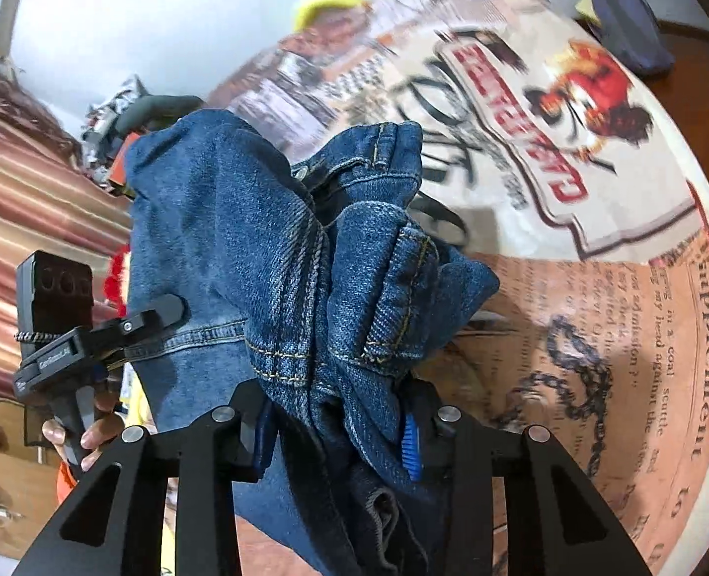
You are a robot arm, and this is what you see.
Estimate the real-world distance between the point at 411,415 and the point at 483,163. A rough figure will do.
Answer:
~9 in
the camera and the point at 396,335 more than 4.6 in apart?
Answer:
no
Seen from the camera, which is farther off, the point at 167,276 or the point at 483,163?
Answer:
the point at 483,163
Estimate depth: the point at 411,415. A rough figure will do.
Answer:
~3 in
